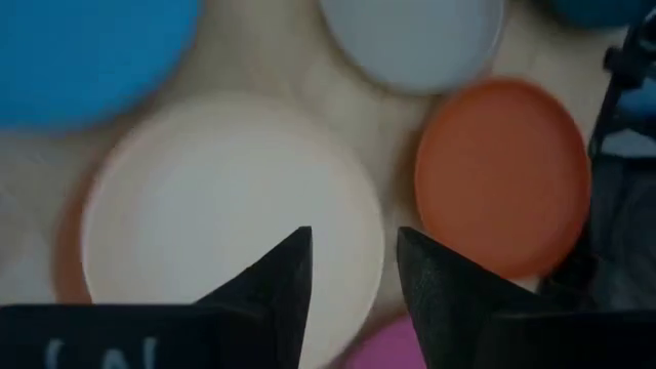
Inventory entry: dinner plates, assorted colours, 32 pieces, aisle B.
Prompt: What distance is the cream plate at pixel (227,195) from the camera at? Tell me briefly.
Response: About 24.7 centimetres.

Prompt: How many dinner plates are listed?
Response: The entry lists 32 pieces.

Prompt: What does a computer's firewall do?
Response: It filters network traffic to block unwanted connections.

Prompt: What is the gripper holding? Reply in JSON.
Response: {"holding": null}

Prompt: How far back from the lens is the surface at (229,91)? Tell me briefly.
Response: 28.2 centimetres.

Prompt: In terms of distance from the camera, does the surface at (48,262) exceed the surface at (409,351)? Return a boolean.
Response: False

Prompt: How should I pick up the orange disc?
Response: Grip it gently by the rim and keep it level as you lift.

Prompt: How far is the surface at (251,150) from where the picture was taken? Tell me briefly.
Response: 25.1 centimetres or so.

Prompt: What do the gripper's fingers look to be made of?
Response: They look like dark plastic or a similar hard material.

